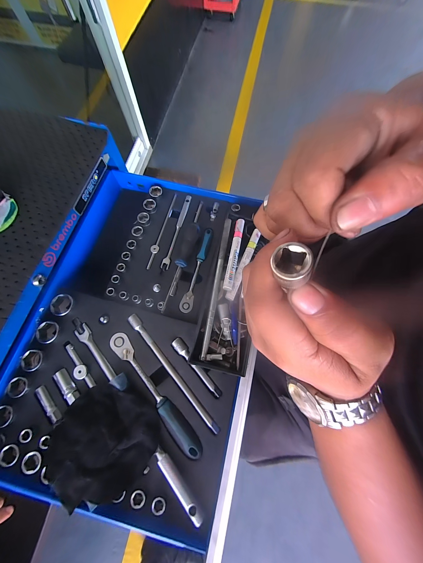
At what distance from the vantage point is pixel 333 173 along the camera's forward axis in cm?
9.5

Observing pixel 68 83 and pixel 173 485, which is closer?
pixel 173 485

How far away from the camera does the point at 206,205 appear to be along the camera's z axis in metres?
0.467

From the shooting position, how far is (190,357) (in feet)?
1.036

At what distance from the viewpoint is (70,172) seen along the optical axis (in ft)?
1.247

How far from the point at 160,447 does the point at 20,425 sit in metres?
0.227

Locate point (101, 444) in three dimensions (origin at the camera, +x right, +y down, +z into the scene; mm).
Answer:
(-166, 246, 301)

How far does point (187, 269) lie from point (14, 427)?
381mm

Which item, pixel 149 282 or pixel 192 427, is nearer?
pixel 192 427

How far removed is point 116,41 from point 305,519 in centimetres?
276.2

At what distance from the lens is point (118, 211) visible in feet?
1.641

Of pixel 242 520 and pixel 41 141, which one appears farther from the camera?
pixel 242 520

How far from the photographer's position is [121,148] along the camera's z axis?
6.868 ft

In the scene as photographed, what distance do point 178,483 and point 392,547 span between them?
25.6cm

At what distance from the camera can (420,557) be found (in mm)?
147

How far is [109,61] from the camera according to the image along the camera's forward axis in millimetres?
1187

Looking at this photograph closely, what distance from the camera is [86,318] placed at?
1.247 feet

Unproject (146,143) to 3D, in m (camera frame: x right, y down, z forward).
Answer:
(-0.499, -1.061, 1.534)

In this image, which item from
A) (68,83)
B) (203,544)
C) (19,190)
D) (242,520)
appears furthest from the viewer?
(68,83)

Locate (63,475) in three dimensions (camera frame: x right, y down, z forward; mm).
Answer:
(-214, 281, 289)

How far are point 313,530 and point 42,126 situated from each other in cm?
194.1

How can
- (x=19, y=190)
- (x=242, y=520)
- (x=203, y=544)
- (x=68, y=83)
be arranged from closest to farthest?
(x=203, y=544) → (x=19, y=190) → (x=242, y=520) → (x=68, y=83)

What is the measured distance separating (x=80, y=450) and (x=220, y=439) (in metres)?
0.212
